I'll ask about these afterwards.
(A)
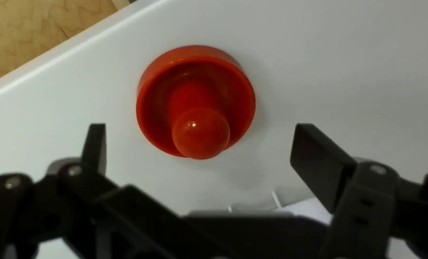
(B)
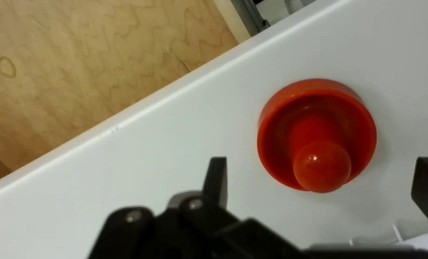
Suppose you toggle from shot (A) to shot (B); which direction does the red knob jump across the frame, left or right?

right

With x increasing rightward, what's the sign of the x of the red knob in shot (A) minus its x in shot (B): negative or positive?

negative

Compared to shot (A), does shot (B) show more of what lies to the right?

no

